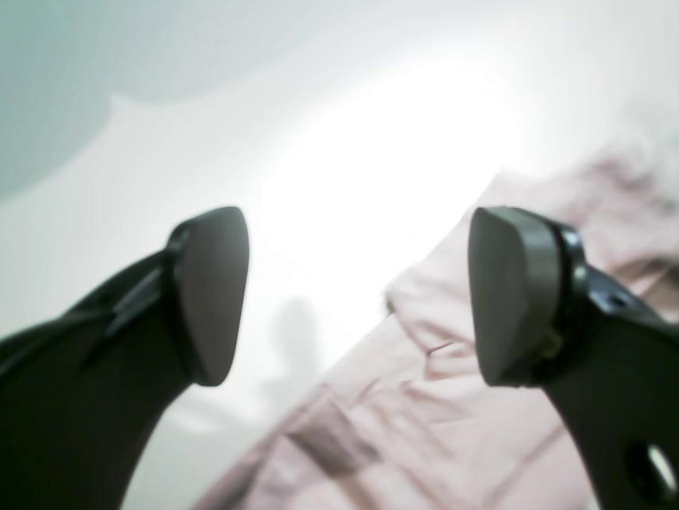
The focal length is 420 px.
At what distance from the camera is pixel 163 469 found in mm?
246

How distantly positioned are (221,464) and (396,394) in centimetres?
11.4

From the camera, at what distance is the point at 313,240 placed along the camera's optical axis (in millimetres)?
321

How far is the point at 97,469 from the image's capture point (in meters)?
0.066

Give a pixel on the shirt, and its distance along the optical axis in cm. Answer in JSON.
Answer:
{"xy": [455, 426], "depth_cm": 26.6}

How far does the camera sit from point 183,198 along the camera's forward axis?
33.0cm

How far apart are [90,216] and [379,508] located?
0.275 m

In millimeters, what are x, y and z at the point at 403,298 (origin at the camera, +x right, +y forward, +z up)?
(48, 305, -32)

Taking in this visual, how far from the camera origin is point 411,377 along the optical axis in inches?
10.93

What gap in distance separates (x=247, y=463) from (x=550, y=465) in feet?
0.629

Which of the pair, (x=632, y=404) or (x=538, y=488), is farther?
(x=538, y=488)

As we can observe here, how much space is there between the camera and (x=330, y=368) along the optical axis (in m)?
0.280

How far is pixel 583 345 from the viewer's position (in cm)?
7.1

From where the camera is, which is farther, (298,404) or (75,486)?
(298,404)

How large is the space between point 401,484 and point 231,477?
10.0cm

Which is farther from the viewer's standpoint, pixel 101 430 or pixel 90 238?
pixel 90 238

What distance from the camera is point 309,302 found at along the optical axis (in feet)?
0.979

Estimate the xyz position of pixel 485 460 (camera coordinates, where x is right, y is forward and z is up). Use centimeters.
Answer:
(9.3, 25.8, -13.2)
